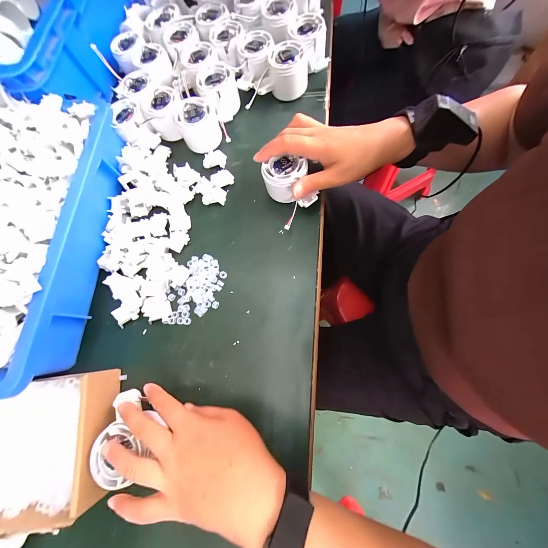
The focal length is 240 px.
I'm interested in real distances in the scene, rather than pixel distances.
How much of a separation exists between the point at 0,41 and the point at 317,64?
58.9cm

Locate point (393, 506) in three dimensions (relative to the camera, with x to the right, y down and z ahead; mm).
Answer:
(405, 792, 817)

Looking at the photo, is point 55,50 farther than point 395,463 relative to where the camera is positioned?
No

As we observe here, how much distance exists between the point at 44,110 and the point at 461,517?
1.482 metres

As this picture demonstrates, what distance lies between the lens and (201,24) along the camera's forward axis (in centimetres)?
39.4

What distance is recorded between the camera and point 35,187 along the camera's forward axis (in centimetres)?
32.0

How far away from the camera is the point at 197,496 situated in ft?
0.642

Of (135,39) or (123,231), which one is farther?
(135,39)

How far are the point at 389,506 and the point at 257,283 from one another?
1018 millimetres

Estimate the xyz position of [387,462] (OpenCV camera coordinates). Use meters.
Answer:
(0.412, 0.686, 0.874)

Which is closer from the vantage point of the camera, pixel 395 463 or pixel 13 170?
pixel 13 170

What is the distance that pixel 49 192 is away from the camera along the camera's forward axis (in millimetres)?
313

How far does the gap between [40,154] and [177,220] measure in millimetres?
194

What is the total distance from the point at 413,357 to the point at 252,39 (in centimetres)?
56.4

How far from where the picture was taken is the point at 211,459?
0.202 meters

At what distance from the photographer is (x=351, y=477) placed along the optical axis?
2.853ft

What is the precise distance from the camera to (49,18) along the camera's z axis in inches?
12.70

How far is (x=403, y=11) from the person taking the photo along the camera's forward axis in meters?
0.507

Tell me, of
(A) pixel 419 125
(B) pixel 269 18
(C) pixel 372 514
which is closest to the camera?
(A) pixel 419 125

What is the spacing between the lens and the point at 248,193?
354mm

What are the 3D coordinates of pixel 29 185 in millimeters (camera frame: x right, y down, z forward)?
(-326, -117, 319)

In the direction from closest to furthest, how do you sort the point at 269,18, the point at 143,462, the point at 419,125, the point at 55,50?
the point at 143,462 → the point at 419,125 → the point at 55,50 → the point at 269,18
